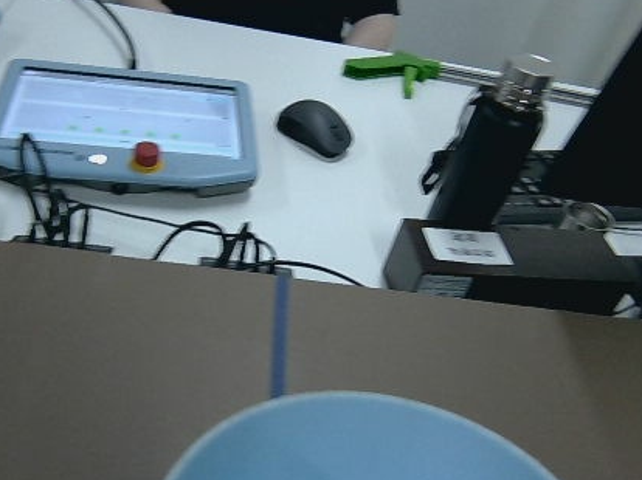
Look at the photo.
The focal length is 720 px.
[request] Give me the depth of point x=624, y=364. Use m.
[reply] 0.563 m
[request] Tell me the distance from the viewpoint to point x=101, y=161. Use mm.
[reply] 740 mm
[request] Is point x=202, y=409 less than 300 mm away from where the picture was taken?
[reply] no
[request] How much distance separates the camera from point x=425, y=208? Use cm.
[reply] 85.8 cm
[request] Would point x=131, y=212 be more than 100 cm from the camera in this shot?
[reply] no
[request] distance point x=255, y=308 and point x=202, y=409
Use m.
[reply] 0.099 m
